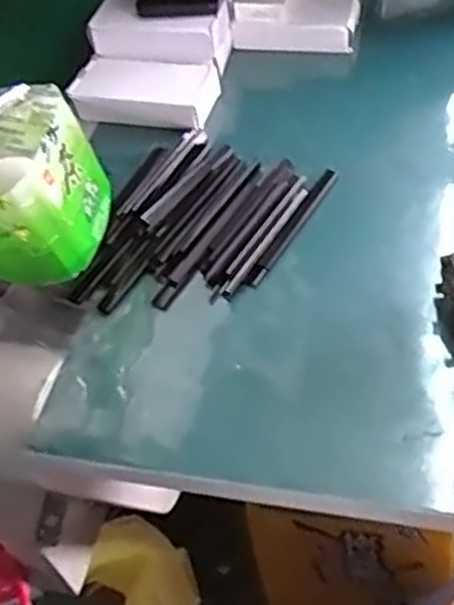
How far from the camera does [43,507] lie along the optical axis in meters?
0.686

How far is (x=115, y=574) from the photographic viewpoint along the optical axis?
117.3cm

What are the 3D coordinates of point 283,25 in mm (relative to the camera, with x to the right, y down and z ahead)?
(57, -283, 705)

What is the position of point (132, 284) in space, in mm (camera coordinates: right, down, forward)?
(-70, -17, 556)

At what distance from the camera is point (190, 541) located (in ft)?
3.880

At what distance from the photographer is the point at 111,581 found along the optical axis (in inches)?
46.25

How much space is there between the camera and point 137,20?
687 millimetres

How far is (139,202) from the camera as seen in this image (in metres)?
0.599

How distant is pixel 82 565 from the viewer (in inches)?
31.12

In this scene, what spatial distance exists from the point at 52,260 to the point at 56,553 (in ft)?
1.131

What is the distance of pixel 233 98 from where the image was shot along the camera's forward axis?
2.411ft

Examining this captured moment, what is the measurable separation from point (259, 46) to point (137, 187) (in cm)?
23.1

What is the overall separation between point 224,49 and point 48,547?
487 millimetres

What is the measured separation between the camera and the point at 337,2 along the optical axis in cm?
69.9

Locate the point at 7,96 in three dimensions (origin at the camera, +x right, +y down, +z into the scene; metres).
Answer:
(-0.152, -0.144, 0.501)

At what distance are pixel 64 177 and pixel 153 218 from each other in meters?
0.110

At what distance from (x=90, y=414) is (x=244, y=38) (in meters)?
0.405
